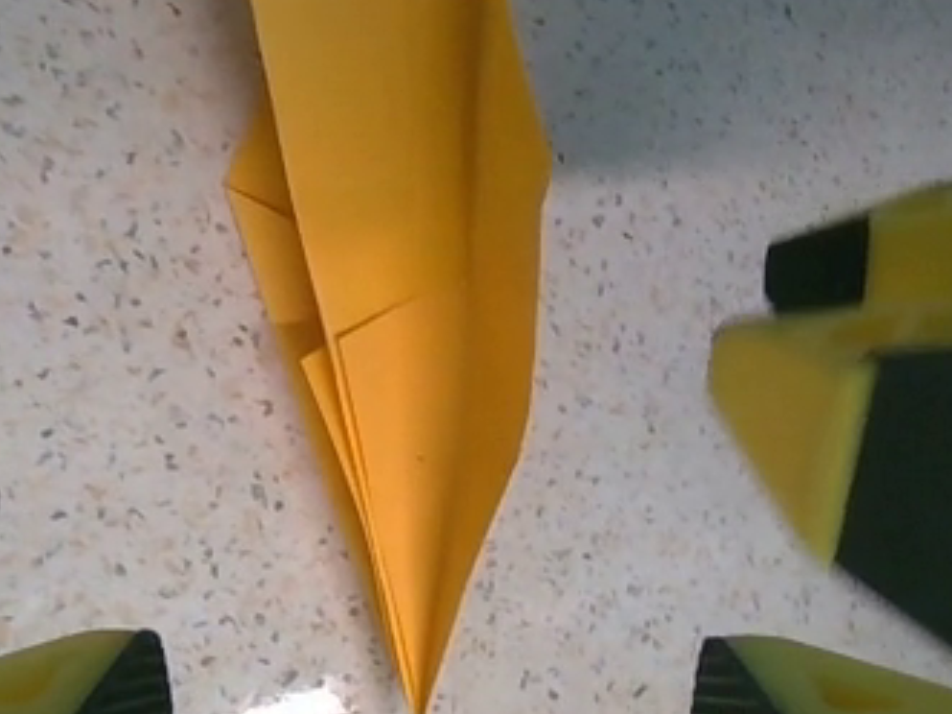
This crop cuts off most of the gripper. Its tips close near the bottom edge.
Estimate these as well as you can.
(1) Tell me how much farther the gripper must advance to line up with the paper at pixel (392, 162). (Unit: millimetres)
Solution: Approximately 166 millimetres
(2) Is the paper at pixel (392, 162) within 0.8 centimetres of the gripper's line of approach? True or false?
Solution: False
